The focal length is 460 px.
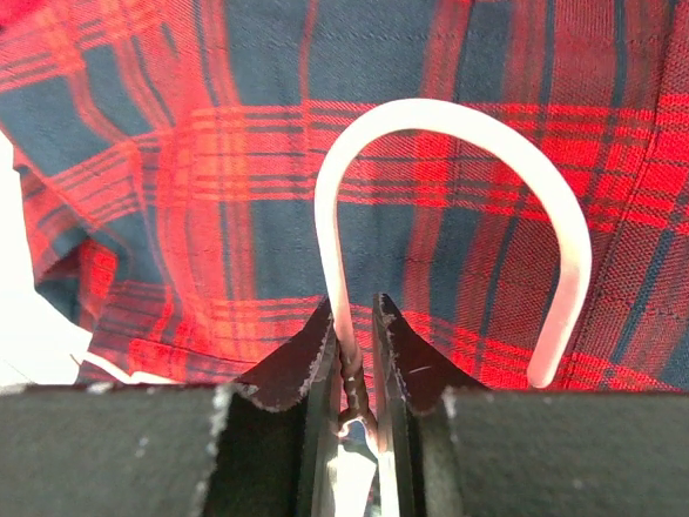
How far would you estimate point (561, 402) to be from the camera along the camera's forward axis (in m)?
0.037

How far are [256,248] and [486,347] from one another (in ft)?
0.304

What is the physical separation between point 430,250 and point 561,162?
0.047m

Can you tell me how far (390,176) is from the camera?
0.147 m

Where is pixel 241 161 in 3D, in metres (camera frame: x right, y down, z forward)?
(-0.038, -0.037, 0.171)

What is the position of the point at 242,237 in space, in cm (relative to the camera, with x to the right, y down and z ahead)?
(-4.0, -0.9, 18.0)

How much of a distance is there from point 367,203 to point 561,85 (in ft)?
0.219

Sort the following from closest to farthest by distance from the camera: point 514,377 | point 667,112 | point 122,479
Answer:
point 122,479
point 667,112
point 514,377

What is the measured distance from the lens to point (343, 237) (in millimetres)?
164

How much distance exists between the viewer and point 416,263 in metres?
0.154

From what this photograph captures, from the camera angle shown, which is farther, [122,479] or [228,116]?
[228,116]

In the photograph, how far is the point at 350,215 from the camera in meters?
0.159

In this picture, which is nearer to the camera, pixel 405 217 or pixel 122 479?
pixel 122 479

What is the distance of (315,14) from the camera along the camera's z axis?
13.8 centimetres

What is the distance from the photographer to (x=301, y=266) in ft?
0.583

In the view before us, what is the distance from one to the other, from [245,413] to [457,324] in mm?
120

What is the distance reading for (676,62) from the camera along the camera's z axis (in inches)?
4.10

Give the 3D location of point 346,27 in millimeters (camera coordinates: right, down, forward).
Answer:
(1, -69, 135)

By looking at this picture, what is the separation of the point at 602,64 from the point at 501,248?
0.055 m

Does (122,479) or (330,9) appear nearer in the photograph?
(122,479)

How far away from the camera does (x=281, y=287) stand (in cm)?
18.2

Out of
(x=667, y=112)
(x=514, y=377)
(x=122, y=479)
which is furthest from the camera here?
(x=514, y=377)
